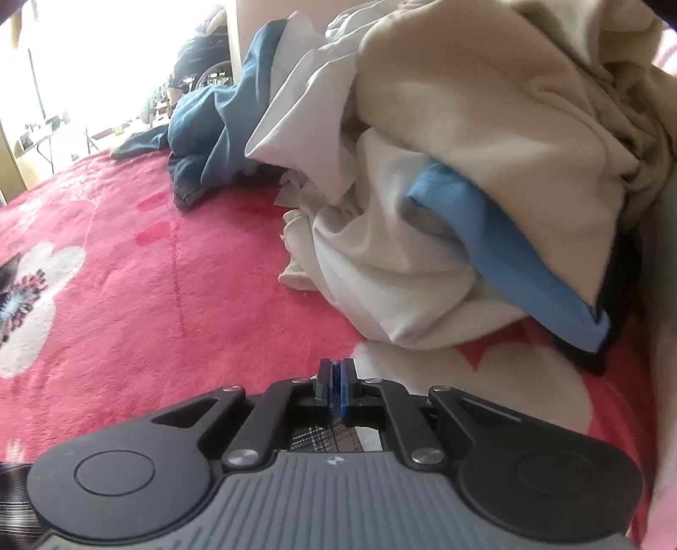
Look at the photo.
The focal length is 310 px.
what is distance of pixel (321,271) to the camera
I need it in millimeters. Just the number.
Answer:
225
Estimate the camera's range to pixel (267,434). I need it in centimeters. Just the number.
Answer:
6.4
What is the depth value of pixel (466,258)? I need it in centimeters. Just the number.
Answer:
16.2
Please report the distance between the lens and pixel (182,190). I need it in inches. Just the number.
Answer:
13.1
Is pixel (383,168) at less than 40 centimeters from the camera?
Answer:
yes
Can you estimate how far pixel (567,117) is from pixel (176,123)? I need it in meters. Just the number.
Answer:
0.463
